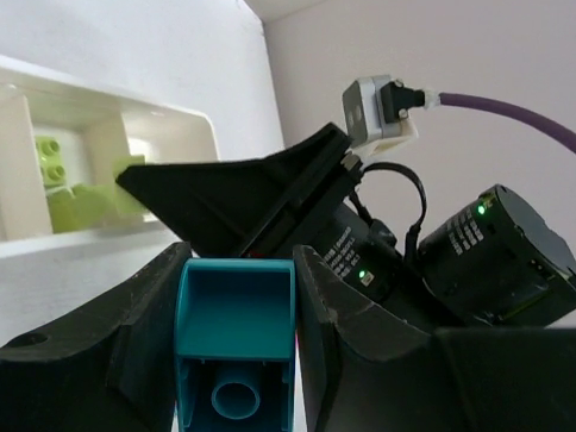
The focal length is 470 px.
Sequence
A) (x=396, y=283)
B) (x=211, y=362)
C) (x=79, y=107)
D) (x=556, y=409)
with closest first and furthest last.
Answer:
(x=556, y=409)
(x=211, y=362)
(x=396, y=283)
(x=79, y=107)

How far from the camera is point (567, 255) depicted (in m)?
0.245

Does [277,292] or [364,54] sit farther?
[364,54]

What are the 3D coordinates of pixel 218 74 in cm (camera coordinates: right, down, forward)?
(-9.4, -19.0, 61.5)

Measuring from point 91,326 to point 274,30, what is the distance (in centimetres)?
89.8

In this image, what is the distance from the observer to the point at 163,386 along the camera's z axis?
0.102 m

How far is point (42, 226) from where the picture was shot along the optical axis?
25.2 centimetres

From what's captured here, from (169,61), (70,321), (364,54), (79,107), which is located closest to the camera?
(70,321)

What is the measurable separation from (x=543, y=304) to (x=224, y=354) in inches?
7.19

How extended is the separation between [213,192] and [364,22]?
69.2 cm

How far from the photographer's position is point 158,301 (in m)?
0.098

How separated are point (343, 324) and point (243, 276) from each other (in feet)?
0.159

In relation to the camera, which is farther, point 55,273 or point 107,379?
point 55,273

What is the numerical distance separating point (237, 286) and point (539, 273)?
0.163 metres

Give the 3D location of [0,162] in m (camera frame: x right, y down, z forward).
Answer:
(-0.168, -0.031, 0.261)

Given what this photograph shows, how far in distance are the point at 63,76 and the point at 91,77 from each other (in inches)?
4.87

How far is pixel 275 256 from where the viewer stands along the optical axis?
245 mm

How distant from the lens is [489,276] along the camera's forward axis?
231 millimetres

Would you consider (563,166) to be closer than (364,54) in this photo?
Yes

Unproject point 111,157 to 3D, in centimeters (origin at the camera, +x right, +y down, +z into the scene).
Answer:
(-13.1, -4.3, 33.7)

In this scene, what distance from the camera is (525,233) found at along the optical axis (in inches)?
8.75

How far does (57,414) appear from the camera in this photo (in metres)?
0.053

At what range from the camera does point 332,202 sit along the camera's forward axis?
0.251 metres
